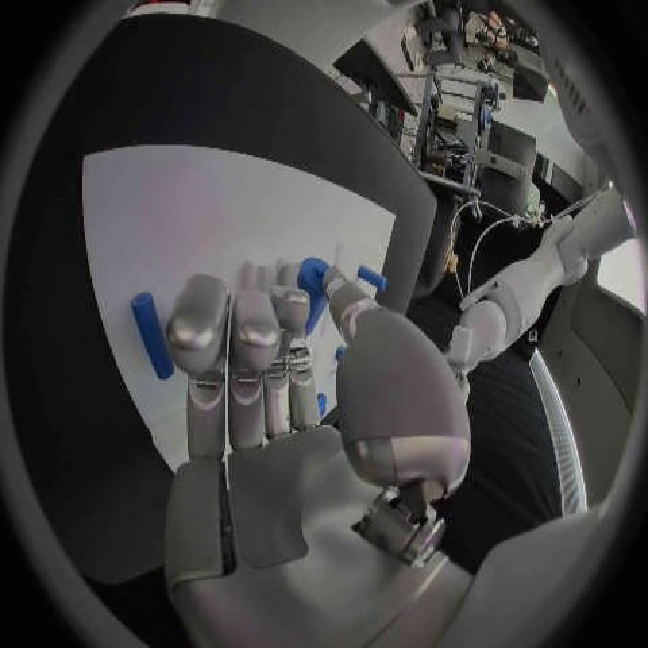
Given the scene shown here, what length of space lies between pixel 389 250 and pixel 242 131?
31.0cm

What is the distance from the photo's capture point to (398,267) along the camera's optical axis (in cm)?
41.5

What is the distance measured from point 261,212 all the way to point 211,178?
4.6 cm

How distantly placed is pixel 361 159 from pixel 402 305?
0.465 m

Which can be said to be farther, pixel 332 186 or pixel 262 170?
pixel 332 186

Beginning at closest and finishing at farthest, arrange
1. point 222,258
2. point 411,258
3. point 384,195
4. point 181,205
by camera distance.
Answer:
point 181,205 < point 222,258 < point 384,195 < point 411,258

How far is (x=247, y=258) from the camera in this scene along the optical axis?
0.139m

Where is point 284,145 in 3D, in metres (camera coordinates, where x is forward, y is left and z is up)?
(0.120, 0.029, 0.117)

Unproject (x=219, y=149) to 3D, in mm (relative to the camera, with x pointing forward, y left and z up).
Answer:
(89, 68, 94)

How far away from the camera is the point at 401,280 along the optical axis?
46.3 centimetres

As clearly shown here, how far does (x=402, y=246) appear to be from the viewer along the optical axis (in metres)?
0.386

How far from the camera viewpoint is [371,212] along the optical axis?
0.241m

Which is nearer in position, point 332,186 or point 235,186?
point 235,186

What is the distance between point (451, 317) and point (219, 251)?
102.96 inches

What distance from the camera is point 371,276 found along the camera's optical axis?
0.791 feet

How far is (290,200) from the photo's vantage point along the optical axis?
146 mm

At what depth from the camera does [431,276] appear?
3.899 feet
